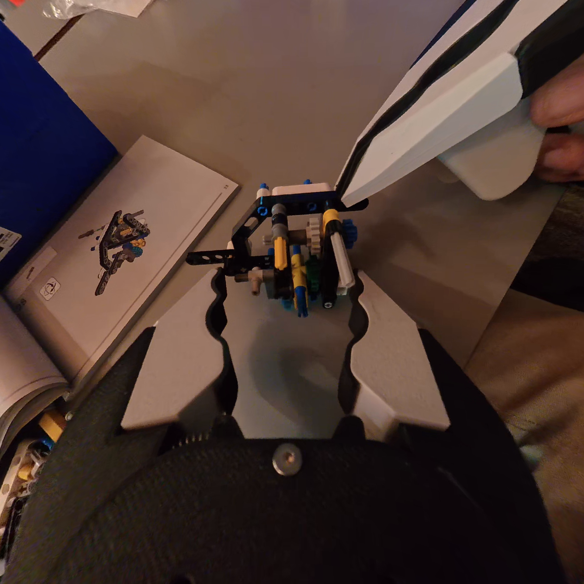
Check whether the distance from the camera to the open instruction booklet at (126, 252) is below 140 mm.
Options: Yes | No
No
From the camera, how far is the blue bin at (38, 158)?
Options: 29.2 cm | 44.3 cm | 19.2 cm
19.2 cm
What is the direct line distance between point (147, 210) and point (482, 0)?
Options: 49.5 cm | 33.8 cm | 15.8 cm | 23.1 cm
23.1 cm
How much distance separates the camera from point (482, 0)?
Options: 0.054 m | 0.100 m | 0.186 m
0.100 m
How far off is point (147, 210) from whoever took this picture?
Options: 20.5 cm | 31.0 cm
20.5 cm
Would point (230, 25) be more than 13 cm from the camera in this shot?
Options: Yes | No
Yes
